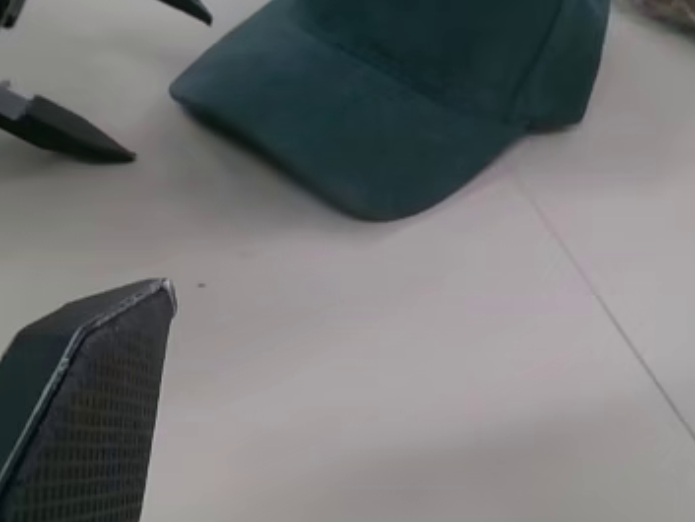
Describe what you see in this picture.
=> A dark teal baseball cap lies on a pale surface with a thin line across it, with dark gripper parts at the left and a bit of something brownish in the top right corner.
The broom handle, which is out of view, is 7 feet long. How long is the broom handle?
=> The broom handle is 7 feet long.
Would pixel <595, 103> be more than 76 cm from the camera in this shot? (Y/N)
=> N
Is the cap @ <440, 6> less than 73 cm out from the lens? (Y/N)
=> Y
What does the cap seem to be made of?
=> It seems to be made of fabric.
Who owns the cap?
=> I can't tell from the photo who owns it.
